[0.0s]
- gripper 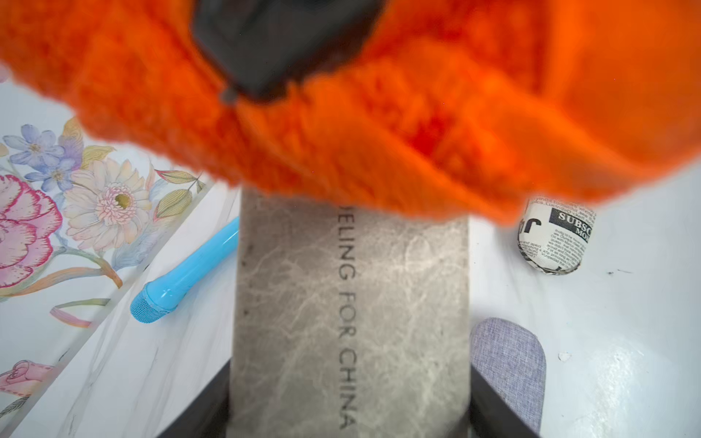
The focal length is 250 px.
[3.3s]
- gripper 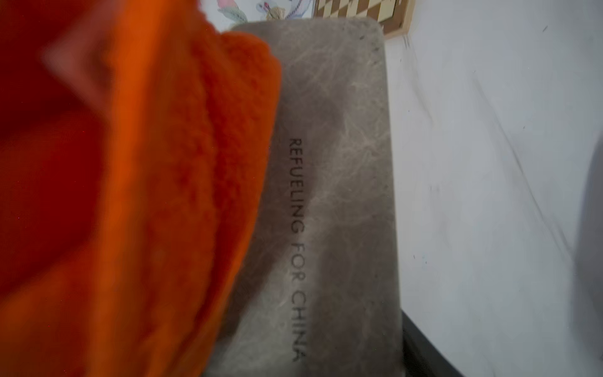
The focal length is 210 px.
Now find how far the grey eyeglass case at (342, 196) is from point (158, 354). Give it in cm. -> 6.7 cm.
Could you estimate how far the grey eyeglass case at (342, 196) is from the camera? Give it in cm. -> 7.0 cm.
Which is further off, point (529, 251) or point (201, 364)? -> Point (529, 251).
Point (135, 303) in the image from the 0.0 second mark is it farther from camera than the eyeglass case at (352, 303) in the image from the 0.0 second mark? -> Yes.
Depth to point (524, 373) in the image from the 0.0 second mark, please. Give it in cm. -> 20.2 cm.
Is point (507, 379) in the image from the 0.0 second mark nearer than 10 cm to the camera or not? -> No.
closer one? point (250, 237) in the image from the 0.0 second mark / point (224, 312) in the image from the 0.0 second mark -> Point (250, 237) in the image from the 0.0 second mark.
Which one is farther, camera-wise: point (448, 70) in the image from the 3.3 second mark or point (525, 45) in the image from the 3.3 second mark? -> Point (448, 70) in the image from the 3.3 second mark.
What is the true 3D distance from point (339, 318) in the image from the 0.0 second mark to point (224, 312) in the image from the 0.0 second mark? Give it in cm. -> 32.9 cm.
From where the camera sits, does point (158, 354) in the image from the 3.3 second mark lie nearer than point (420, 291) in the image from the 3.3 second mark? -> Yes.
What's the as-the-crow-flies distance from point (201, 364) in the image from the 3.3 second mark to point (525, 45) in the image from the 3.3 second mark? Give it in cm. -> 29.7 cm.
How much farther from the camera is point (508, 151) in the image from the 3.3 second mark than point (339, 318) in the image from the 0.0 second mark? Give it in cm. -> 11.8 cm.
